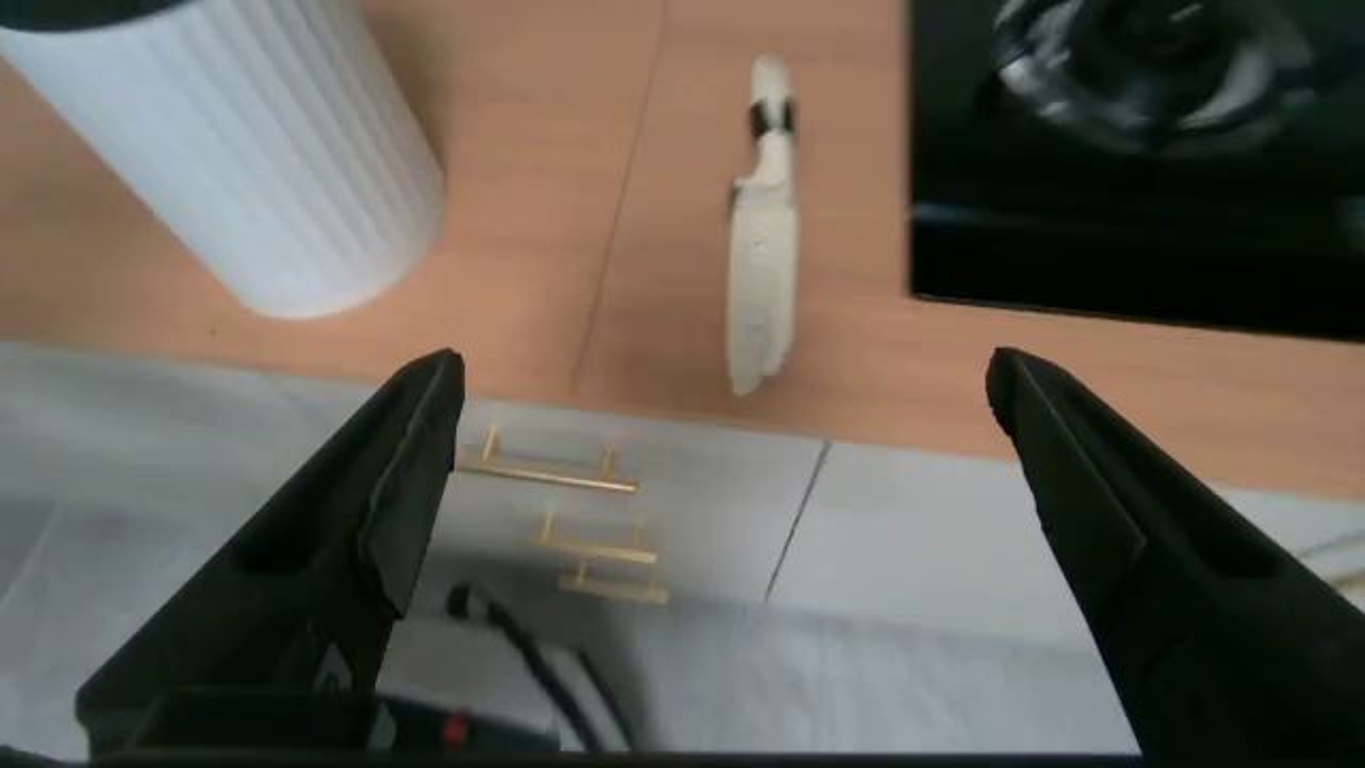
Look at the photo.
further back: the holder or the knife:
knife
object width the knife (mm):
44
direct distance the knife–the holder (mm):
283
